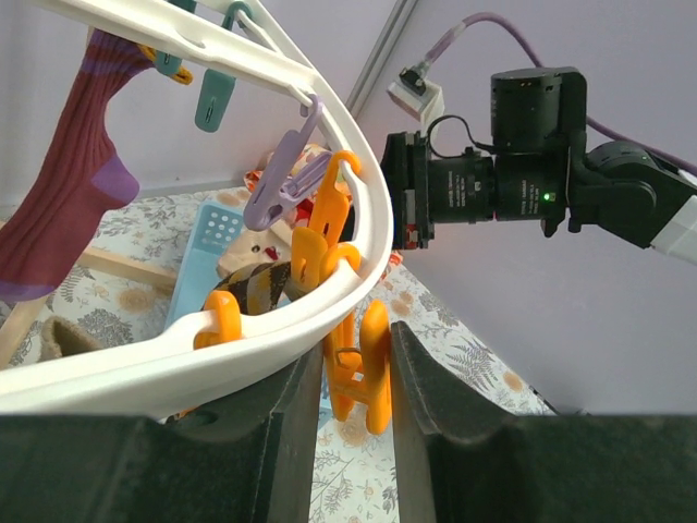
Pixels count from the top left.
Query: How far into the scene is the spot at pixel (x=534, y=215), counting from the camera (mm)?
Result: 375 mm.
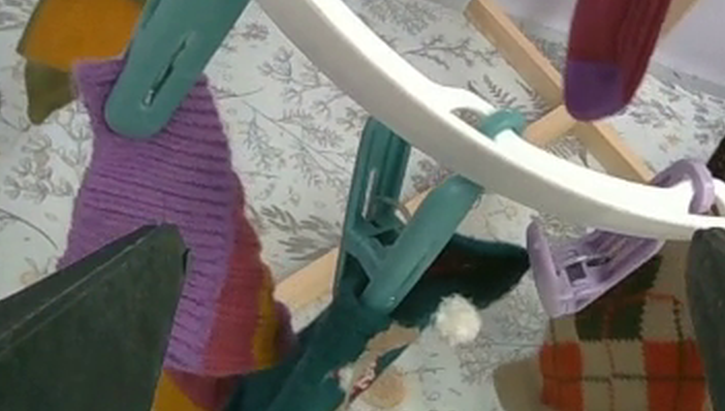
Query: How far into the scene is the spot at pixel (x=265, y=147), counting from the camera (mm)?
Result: 626 mm.
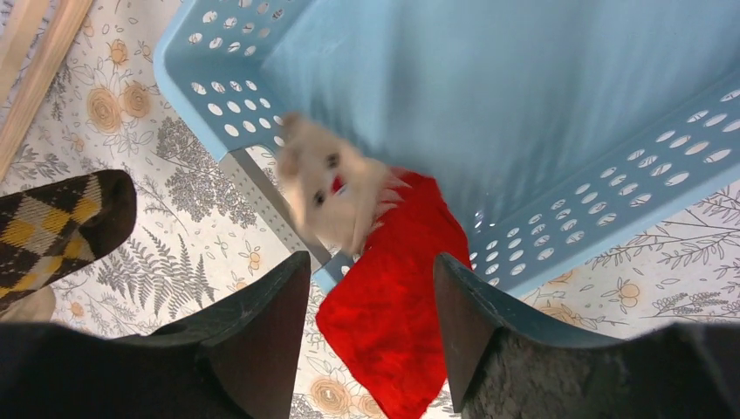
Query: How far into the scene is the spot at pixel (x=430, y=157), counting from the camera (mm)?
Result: 248 mm.
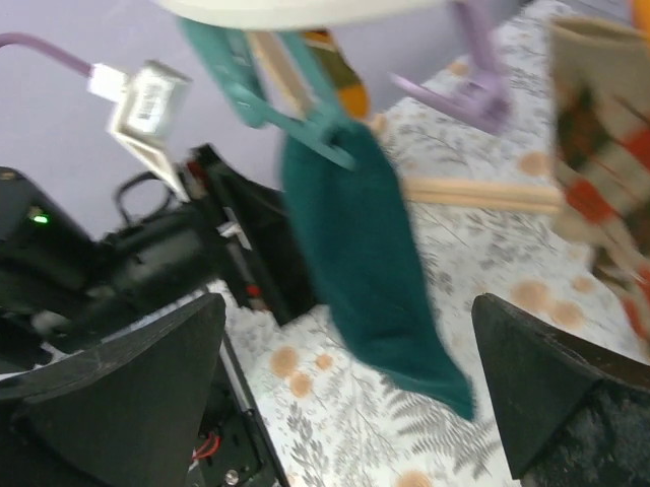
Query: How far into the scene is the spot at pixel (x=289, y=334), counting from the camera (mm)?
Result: 573 mm.
